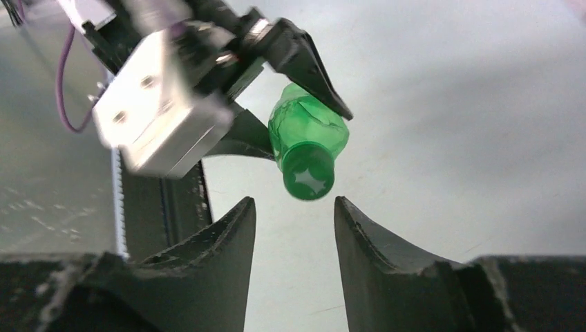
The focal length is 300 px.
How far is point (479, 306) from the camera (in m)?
0.035
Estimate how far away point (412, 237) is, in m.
0.396
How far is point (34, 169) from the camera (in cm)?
45.9
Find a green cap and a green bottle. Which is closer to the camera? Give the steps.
Green cap: pixel (308, 160), depth ≈ 16.9 cm
Green bottle: pixel (308, 129), depth ≈ 19.8 cm
Depths: 16.9 < 19.8
Closer: green cap
